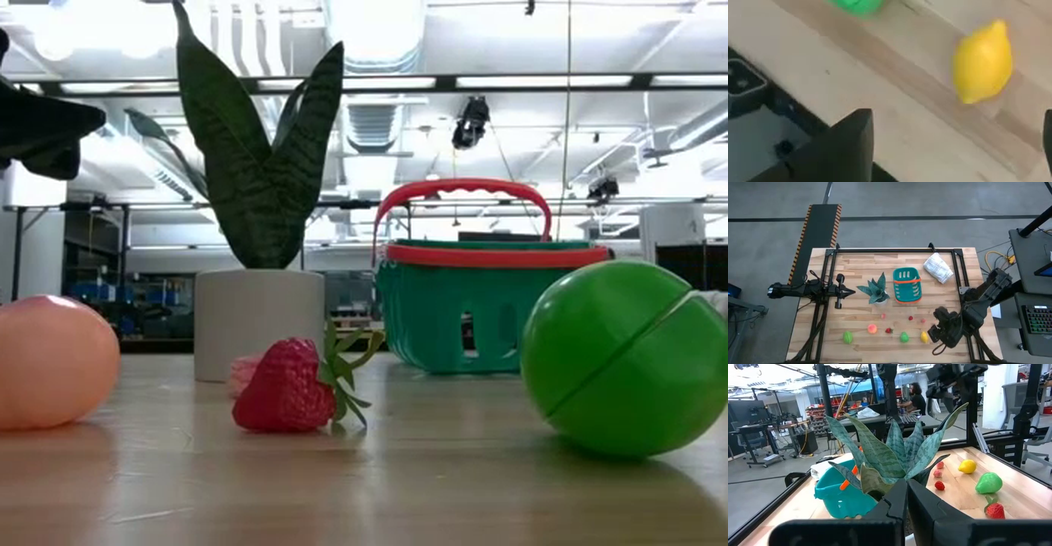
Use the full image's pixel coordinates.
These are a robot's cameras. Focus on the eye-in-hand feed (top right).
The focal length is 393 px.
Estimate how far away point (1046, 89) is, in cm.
29.6
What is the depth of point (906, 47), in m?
0.33
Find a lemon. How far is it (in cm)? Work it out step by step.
Pixel: (984, 61)
Edges: (976, 31), (989, 98)
Apparent size = √((989 − 976)² + (98 − 31)²) = 68 px
Real size ≈ 5.1 cm
Distance from the camera = focal length × real size ÷ apparent size = 393 × 5.1 ÷ 68 = 29.5 cm
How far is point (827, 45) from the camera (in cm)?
34.8
